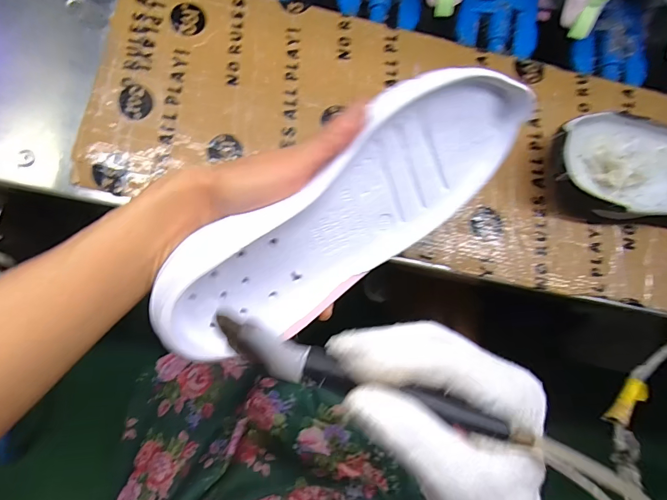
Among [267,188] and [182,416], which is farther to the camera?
[182,416]

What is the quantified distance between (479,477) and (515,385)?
0.05 meters

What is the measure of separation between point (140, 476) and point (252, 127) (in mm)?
367

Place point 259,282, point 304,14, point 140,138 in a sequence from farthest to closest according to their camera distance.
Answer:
point 304,14, point 140,138, point 259,282

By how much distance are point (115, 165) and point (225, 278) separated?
0.17 m

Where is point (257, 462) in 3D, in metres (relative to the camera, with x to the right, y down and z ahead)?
(-0.078, 0.214, 0.388)

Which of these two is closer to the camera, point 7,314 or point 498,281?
point 7,314

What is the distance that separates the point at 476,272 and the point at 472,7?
30.0 cm

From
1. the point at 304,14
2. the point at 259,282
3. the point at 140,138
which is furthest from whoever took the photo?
the point at 304,14

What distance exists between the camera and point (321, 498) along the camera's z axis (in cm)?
35.2

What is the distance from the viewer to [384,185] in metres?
0.27

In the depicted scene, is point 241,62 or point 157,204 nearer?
point 157,204

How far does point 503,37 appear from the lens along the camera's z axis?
447 millimetres

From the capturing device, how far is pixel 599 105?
41.0cm

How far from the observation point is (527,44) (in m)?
0.45

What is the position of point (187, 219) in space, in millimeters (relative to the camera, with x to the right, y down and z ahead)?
(-89, -19, 231)

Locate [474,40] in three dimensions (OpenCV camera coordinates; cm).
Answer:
(15.6, -23.5, 44.7)

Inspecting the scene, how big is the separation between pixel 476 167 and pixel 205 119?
0.767ft

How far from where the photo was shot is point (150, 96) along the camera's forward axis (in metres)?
0.34

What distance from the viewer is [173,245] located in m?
0.24

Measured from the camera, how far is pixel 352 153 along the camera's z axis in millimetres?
231

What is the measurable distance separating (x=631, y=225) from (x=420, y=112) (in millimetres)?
292

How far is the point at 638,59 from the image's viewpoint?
48.1cm
